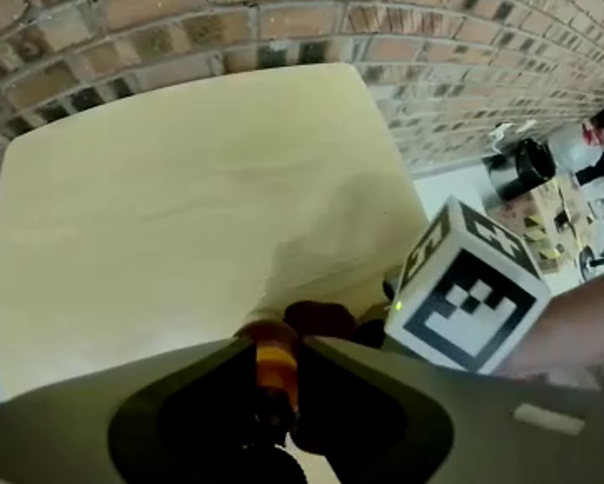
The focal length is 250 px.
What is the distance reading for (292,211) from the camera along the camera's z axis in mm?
289

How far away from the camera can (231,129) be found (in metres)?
0.299

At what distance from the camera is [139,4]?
17.1cm

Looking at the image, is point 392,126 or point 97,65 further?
point 392,126

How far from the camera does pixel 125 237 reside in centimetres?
25.0

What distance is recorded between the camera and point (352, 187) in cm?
30.8

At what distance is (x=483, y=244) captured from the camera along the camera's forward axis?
0.107m

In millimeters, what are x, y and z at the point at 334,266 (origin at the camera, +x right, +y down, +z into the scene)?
(36, 27, 283)

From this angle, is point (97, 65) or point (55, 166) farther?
point (55, 166)

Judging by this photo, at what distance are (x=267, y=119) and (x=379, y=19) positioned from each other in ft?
0.792

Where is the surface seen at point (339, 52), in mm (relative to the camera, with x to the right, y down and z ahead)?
(69, -307, 348)

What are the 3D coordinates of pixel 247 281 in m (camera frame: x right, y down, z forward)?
(-0.057, 0.043, 0.265)

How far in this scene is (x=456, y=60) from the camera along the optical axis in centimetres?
42.6

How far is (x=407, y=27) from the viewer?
32.1 centimetres

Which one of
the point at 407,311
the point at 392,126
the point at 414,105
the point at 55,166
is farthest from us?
the point at 392,126

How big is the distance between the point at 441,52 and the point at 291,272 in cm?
51.4

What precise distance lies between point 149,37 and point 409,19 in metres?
0.390

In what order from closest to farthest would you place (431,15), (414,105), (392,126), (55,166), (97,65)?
(97,65) < (55,166) < (431,15) < (414,105) < (392,126)

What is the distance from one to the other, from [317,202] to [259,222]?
0.073 meters

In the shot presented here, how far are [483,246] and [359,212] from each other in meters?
0.199

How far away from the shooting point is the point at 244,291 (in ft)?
0.859

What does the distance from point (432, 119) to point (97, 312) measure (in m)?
0.883

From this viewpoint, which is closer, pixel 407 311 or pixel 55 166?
pixel 407 311
